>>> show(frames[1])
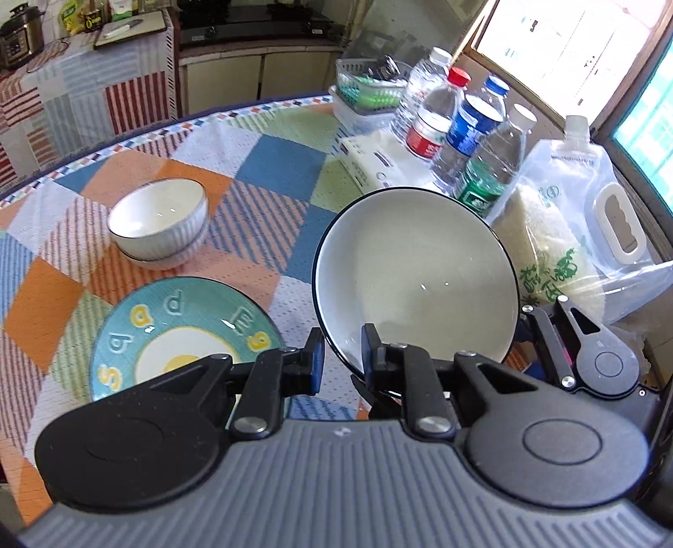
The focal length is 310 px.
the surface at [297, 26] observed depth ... 108.0 centimeters.
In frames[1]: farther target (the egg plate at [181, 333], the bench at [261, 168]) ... The bench.
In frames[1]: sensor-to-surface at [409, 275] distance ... 17.2 centimeters.
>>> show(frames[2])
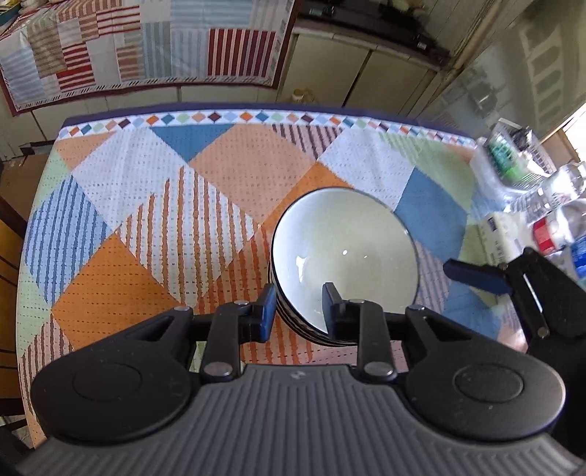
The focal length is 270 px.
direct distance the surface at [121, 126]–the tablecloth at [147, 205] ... 14.9 centimeters.
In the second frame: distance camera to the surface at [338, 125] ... 40.1 centimeters.
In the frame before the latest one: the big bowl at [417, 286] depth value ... 17.2 centimeters.
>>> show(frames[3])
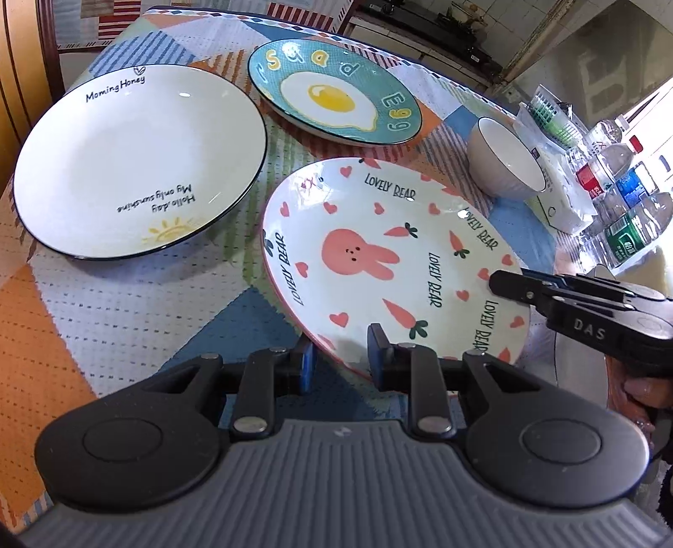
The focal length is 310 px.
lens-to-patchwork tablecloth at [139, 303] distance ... 16.1 centimeters.
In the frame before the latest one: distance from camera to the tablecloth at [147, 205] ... 27.7 centimeters.
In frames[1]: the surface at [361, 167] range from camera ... 44.3 centimeters.
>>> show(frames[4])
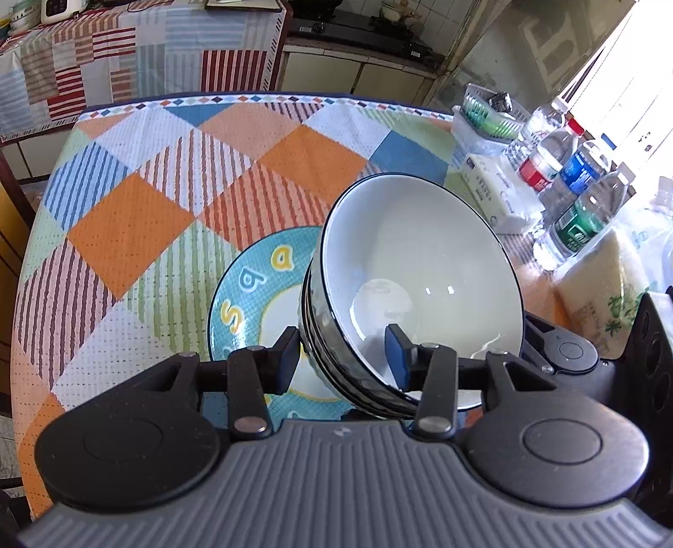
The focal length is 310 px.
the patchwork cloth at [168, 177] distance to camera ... 34.4 centimeters.
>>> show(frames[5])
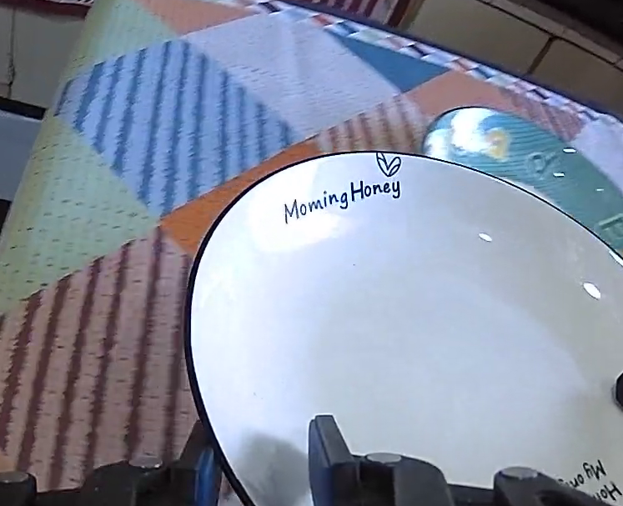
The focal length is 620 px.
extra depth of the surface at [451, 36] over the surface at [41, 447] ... 109.9 centimeters.
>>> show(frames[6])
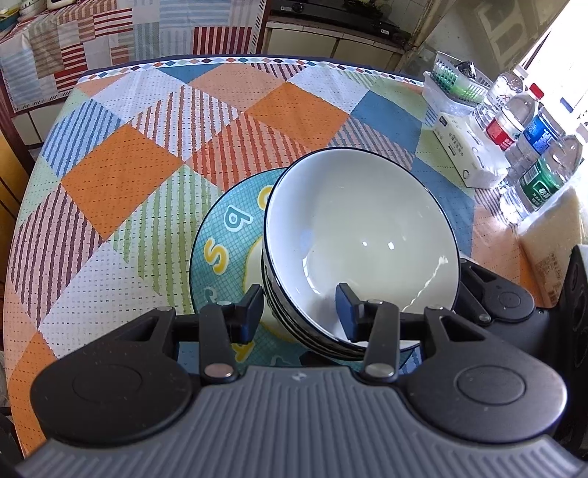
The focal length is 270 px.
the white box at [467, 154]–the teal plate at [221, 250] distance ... 39.8 centimeters.
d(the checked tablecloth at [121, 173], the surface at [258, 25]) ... 105.4 centimeters.
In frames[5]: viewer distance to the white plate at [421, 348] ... 20.8 centimeters.
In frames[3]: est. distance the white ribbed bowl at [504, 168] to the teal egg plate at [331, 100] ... 20.3 centimeters.
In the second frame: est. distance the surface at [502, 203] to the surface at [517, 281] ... 40.9 centimeters.
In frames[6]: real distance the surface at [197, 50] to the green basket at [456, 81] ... 105.1 centimeters.
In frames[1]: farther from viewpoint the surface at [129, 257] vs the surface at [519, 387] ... The surface at [129, 257].
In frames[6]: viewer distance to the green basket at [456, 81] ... 42.3 centimeters.
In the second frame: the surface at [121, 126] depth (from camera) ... 31.4 centimeters.
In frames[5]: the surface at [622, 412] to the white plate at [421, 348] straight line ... 8.4 centimeters.
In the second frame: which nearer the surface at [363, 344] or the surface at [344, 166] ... The surface at [363, 344].
